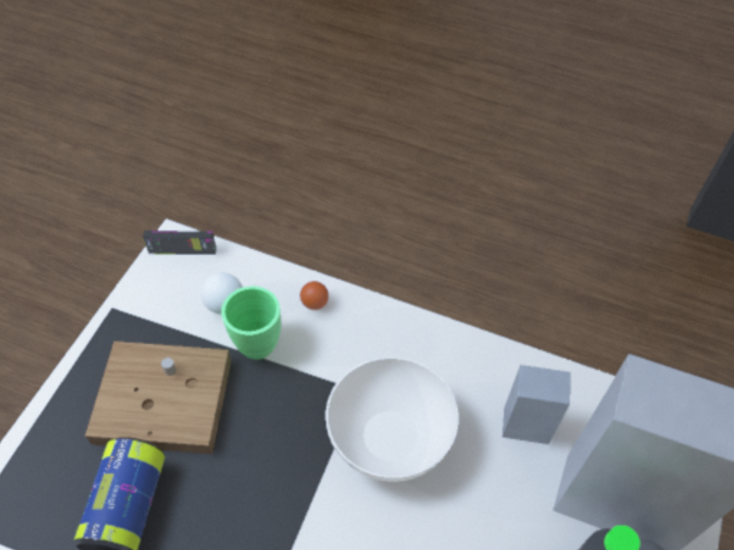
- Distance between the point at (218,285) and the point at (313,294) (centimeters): 12
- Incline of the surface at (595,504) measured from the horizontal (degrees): 90
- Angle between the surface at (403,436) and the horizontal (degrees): 0
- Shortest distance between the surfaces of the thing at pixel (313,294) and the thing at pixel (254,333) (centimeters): 5
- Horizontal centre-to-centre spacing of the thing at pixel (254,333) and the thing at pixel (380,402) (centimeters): 22
